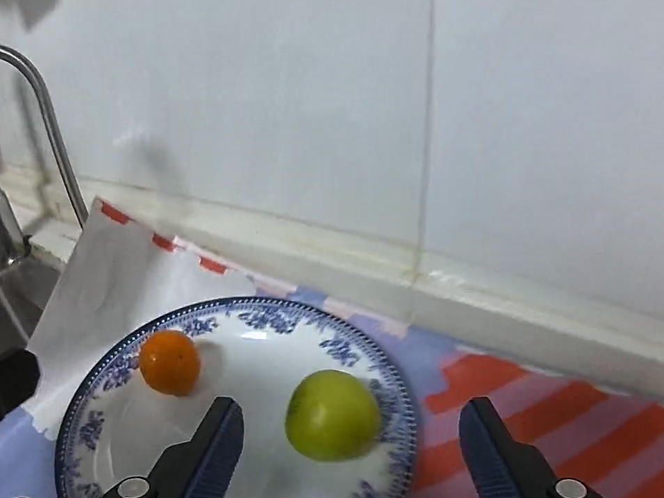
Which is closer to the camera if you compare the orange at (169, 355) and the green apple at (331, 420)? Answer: green apple
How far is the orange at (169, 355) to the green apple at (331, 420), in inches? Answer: 4.3
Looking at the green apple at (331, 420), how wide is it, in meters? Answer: 0.047
